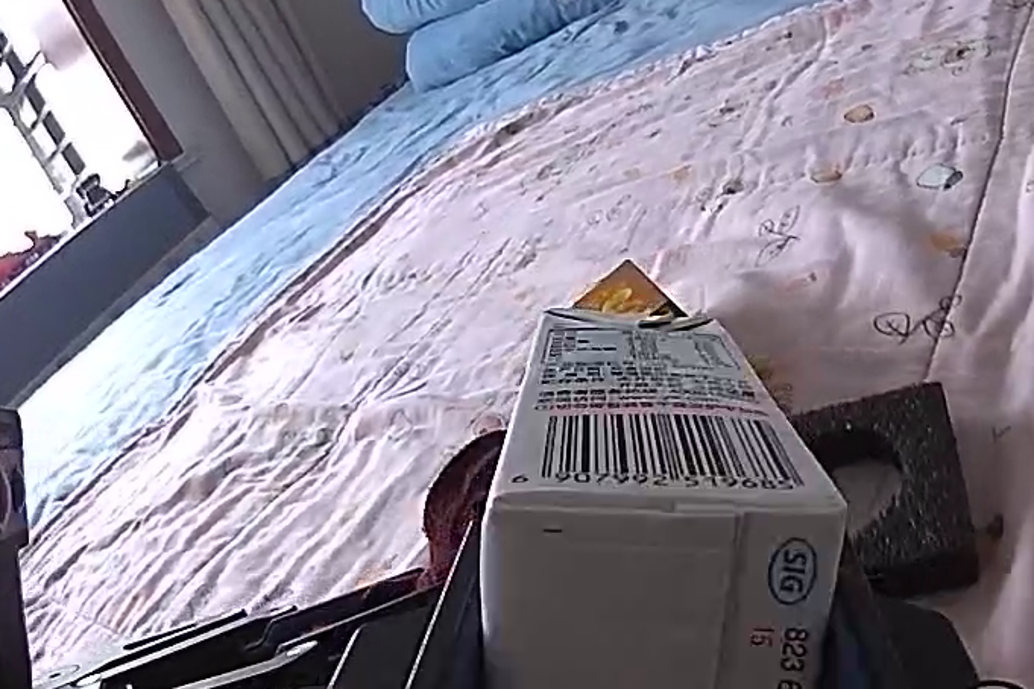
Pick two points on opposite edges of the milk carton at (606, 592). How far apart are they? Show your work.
True size ≈ 3.7 cm
Edge pixels: (480, 578), (830, 617)
Size in the image = √((830 - 480)² + (617 - 578)²) = 352 px
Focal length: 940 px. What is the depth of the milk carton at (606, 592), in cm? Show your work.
Depth = focal length × true size / size in the image = 940 × 3.7 / 352 = 9.9 cm
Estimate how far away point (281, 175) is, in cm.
226.3
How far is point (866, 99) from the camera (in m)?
0.530
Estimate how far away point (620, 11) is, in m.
1.473
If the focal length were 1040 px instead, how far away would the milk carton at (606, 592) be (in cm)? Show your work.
Depth = focal length × true size / size in the image = 1040 × 3.7 / 352 = 10.9 cm
